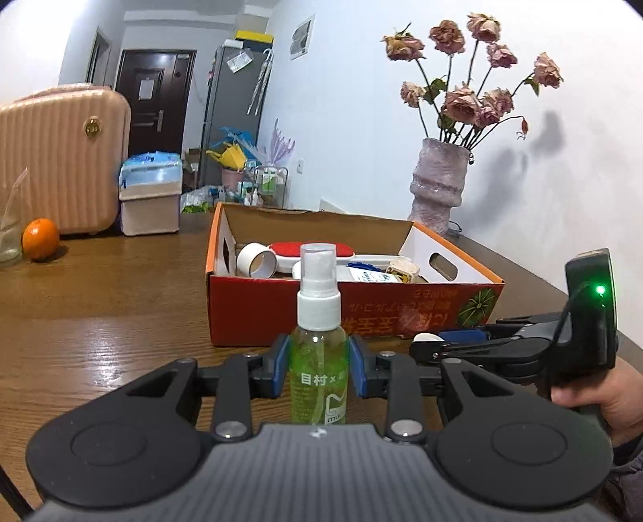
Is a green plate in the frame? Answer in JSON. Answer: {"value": false}
depth from camera for the red cardboard box seen at (362, 309)
(Unit: cm) Answer in JSON. Answer: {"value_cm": 25.9}
Which is farther away in this picture, point (338, 31) or the pink vase? Answer in JSON. Answer: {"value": "point (338, 31)"}
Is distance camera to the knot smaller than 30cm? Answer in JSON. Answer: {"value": null}
Check whether the camera can see a green spray bottle. Answer in JSON. Answer: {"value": true}
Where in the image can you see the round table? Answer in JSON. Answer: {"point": null}
